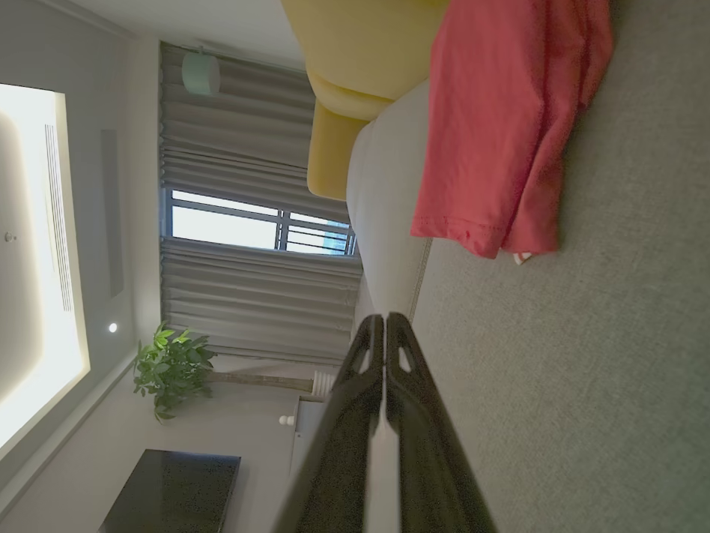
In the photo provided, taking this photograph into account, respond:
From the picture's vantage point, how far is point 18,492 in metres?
2.307

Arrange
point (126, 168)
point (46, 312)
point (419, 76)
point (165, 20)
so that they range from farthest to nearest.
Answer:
point (126, 168) > point (46, 312) > point (165, 20) > point (419, 76)

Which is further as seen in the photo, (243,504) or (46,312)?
(46,312)

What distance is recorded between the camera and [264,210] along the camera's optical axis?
12.685 ft

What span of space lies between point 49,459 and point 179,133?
9.204 ft

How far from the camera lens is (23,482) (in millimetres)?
2390

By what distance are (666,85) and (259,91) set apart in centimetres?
373.1

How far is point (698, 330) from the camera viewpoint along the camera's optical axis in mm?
108

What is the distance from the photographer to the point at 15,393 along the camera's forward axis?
265.3 cm

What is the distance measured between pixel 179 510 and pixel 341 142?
2.692 m

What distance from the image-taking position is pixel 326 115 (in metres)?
2.601

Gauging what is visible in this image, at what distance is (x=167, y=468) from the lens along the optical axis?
262.2cm

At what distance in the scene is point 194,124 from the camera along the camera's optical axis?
348.6cm

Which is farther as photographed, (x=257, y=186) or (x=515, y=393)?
(x=257, y=186)

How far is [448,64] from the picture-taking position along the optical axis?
233 mm

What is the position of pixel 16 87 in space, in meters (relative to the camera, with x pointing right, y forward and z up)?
(-2.008, 2.303, 1.064)

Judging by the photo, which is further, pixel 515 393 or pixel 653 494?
pixel 515 393

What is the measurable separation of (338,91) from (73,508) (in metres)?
2.985

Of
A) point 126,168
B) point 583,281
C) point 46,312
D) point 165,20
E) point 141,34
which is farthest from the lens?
point 126,168

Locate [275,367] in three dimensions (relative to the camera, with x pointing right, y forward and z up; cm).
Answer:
(-84.2, 392.2, -108.1)

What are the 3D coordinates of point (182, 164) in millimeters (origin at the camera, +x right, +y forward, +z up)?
(-1593, 3589, 938)

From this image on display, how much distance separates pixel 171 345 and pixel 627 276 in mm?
3766

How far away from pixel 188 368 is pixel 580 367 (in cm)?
363.6
